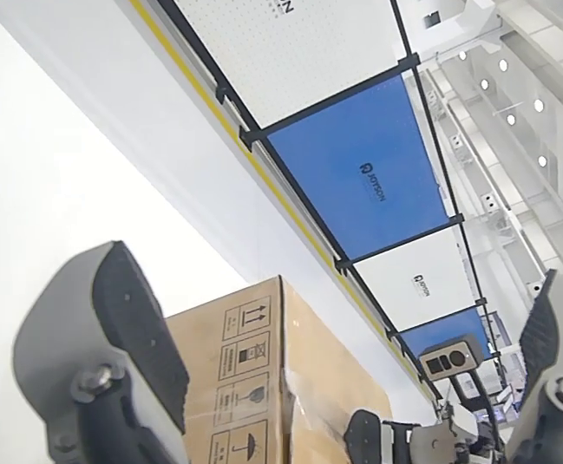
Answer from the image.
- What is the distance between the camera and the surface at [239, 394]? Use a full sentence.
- The depth at the surface at [239, 394] is 1.1 feet.
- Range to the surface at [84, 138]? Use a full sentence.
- Seen from the camera, the surface at [84, 138] lies at a depth of 1.6 feet.
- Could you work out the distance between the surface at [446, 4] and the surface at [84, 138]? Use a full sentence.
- The real-world distance between the surface at [446, 4] and the surface at [84, 138] is approximately 27.2 feet.
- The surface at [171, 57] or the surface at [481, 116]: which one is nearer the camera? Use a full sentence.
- Of the surface at [171, 57] and the surface at [481, 116], the shallower in depth is the surface at [171, 57].
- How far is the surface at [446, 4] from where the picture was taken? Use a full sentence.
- From the viewpoint of this photo, the surface at [446, 4] is 23.3 feet away.
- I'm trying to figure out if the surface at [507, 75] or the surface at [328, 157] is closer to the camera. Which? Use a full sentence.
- Of the surface at [507, 75] and the surface at [328, 157], the one in front from the camera's view is the surface at [328, 157].
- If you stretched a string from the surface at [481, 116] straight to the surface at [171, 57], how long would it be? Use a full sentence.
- The 3D distance between the surface at [481, 116] and the surface at [171, 57] comes to 21.7 feet.
